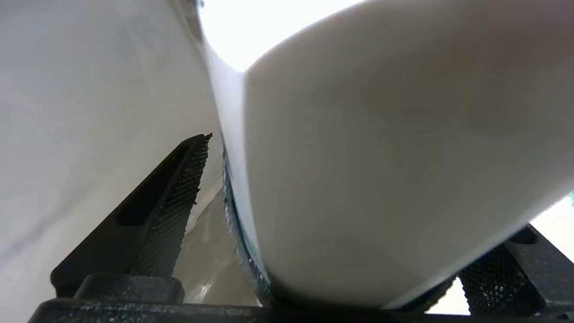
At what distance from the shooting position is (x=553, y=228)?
0.259 metres

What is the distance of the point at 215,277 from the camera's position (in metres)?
0.242

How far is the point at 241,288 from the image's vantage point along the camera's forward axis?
0.238 meters

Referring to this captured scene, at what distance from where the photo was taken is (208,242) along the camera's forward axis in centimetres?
26.0

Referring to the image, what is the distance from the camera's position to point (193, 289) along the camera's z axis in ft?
0.772
